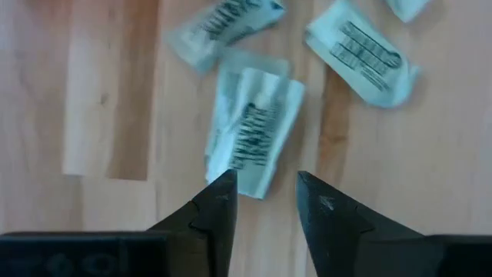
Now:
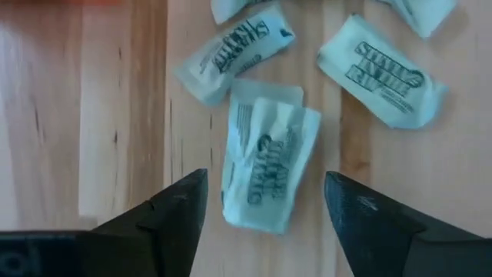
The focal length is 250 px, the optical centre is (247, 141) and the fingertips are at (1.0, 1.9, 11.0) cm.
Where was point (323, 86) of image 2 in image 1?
[309, 61]
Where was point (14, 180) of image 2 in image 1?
out of view
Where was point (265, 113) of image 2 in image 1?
[252, 83]
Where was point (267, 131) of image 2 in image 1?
[252, 100]
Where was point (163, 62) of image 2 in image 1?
[156, 25]
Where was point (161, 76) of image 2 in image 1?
[153, 39]
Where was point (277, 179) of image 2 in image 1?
[260, 147]
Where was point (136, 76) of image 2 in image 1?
[127, 37]
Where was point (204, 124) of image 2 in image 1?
[193, 89]
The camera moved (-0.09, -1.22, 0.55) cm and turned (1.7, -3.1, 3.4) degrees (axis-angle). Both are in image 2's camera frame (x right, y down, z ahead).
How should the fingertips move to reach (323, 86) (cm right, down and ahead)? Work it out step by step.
In image 1: (309, 61)
Lens distortion: small
With the camera's turn undone = (309, 61) rotated by (-1.7, 3.1, -3.4) degrees = (318, 64)
Shift in y = 64 - 86 = -22 px
Pixels from centre = 64 - 141 = -77 px
Depth = (focal length * move down - pixels from centre * move ahead) / shift = (250 * (-1.22) - (-77) * 0.55) / (-22) = (-305 - (-42.35)) / (-22) = -262.65 / (-22) = 11.9 cm
Right of the camera = (x - centre x) * depth / focal length = (323 - 247) * 11.9 / 250 = 3.6 cm
Down from the camera = (y - centre y) * depth / focal length = (86 - 141) * 11.9 / 250 = -2.6 cm
From the fingertips = (right, down, depth) - fingertips = (3.6, -2.6, 11.9) - (1.0, 1.9, 11.0) = (2.6, -4.5, 0.9) cm
Between the fingers? no
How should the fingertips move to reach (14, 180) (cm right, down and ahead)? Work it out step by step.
In image 1: out of view, so can't triangulate
Depth: about 12.6 cm
Right of the camera: about -11.9 cm
Down from the camera: about 2.0 cm
From the fingertips = (right, down, depth) - fingertips = (-11.9, 2.0, 12.6) - (1.0, 1.9, 11.0) = (-12.9, 0.1, 1.6) cm
Between the fingers? no
